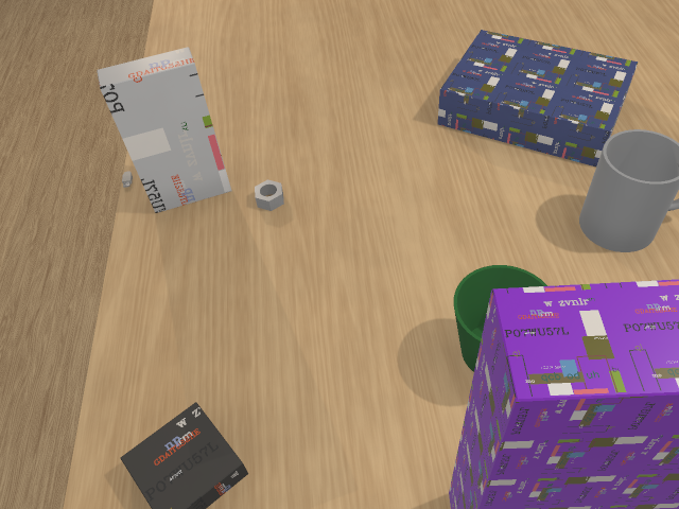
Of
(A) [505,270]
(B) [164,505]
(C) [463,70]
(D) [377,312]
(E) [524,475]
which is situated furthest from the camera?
(C) [463,70]

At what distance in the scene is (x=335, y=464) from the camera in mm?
522

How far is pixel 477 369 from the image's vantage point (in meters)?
0.33

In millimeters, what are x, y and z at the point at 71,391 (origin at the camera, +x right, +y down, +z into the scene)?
(-579, 297, 1311)

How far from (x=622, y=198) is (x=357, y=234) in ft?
0.90

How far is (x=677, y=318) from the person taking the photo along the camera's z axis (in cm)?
26.2

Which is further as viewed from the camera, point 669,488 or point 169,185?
point 169,185

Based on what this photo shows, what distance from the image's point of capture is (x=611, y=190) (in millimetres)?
598

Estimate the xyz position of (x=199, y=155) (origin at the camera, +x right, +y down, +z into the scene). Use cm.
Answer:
(-15.9, -11.3, 69.1)

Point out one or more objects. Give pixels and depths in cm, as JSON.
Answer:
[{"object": "nut", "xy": [268, 190], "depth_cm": 73.3}, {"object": "box", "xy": [536, 95], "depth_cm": 73.4}]

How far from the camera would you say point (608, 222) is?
0.62 metres

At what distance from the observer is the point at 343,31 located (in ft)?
3.15

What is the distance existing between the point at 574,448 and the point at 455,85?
0.56m

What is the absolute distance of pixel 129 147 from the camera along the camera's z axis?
65.2 cm

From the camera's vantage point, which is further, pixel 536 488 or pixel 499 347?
pixel 536 488

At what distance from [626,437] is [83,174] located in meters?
1.75

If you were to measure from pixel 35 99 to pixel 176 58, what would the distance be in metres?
1.67

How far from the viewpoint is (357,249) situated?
673 millimetres
